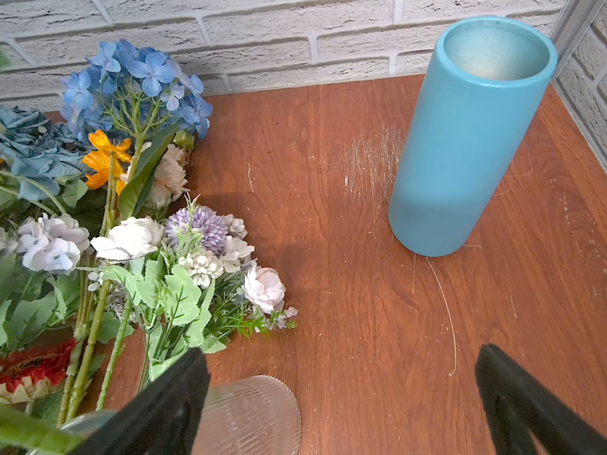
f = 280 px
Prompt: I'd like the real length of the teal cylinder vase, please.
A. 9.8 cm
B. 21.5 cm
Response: B

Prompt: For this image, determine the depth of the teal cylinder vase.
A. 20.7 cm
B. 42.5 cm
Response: A

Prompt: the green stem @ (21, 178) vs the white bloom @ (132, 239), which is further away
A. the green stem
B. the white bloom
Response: A

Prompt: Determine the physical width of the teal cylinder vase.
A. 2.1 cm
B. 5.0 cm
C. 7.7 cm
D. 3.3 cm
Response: C

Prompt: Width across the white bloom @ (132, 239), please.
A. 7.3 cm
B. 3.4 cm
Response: B

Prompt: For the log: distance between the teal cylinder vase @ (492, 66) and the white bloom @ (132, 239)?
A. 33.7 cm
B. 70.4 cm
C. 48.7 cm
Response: A

